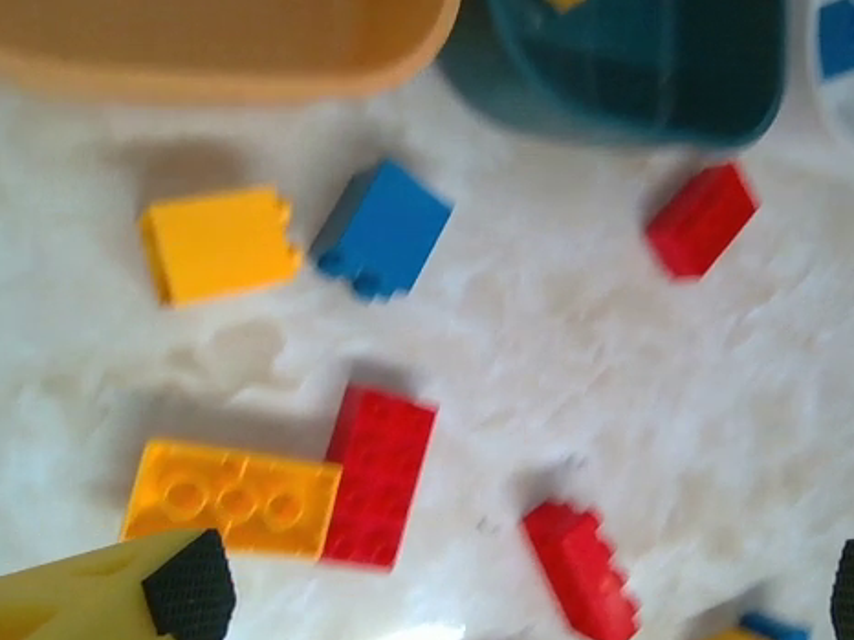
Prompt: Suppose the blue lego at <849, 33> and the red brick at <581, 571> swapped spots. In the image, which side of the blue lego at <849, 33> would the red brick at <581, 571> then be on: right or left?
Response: right

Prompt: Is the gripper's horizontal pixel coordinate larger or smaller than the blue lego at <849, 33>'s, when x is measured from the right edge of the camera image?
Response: larger

